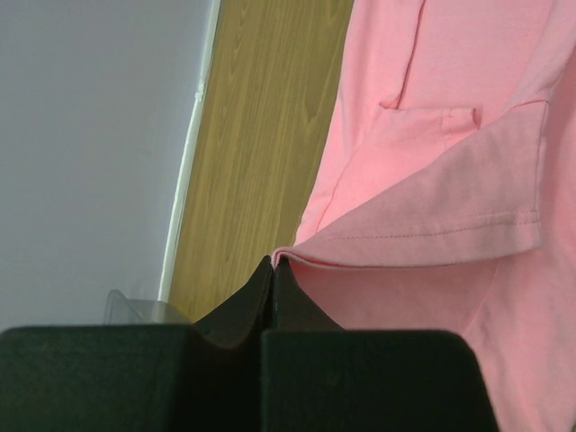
Not the pixel distance, the real one: how far is the point at column 74, row 252 from the point at column 182, row 210, in cm? Answer: 16.9
Where along the depth axis is the point at column 74, row 252, counting from the camera, in cm? Answer: 52.1
What's the depth to the point at column 182, row 210, in cm? Answer: 57.7
